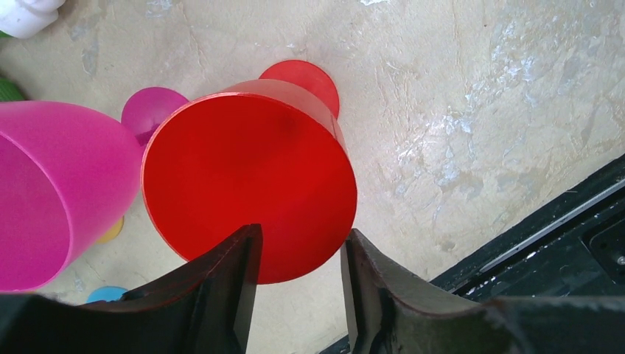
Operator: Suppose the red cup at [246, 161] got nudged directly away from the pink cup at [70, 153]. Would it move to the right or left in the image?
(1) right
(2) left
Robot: (1)
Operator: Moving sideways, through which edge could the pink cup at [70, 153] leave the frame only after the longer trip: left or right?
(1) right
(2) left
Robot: (1)
